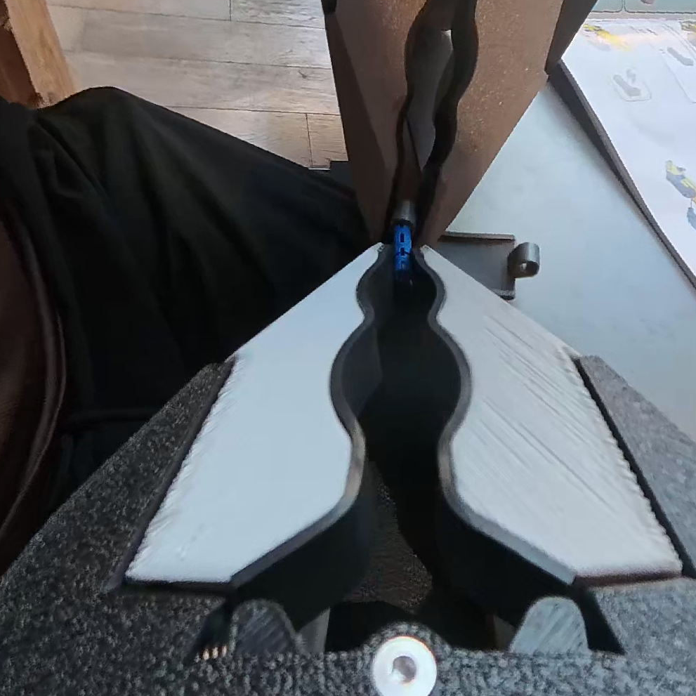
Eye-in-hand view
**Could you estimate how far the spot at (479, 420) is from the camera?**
about 0.084 meters

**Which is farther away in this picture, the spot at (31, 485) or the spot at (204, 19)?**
the spot at (204, 19)

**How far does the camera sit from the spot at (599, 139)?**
about 0.217 meters

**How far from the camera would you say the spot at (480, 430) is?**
about 0.082 meters

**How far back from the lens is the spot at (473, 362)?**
about 0.095 meters

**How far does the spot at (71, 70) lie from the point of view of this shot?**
about 1.169 meters

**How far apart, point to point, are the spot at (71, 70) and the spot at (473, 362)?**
about 1.341 meters

